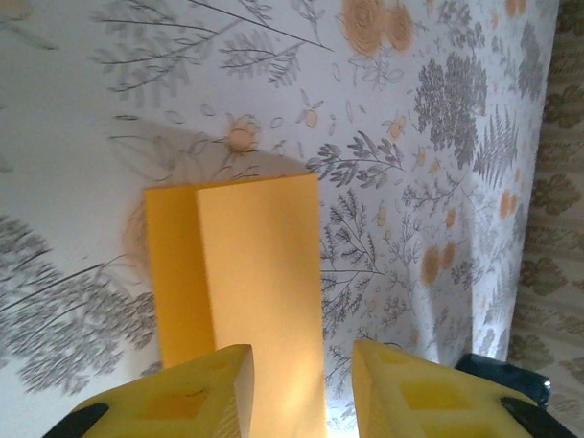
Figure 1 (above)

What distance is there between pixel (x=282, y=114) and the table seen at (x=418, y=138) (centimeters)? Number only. 14.9
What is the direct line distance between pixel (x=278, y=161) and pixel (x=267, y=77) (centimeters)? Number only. 4.1
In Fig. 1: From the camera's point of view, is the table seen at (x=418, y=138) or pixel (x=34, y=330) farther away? table seen at (x=418, y=138)
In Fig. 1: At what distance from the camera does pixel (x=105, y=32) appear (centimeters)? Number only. 12.7
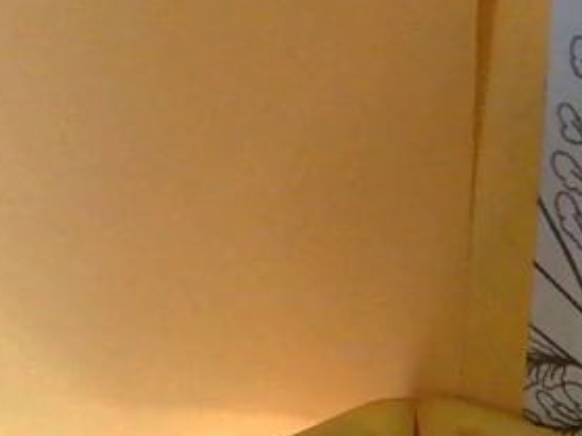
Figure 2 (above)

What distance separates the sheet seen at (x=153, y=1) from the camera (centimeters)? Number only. 8.8
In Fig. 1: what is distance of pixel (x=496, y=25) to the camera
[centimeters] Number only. 37.9
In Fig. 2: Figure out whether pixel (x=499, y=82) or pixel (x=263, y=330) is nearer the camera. pixel (x=499, y=82)
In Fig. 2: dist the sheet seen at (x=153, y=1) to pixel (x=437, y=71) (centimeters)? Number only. 3.3
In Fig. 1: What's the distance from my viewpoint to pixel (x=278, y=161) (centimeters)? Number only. 19.1
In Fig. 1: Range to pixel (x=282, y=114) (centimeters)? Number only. 18.9
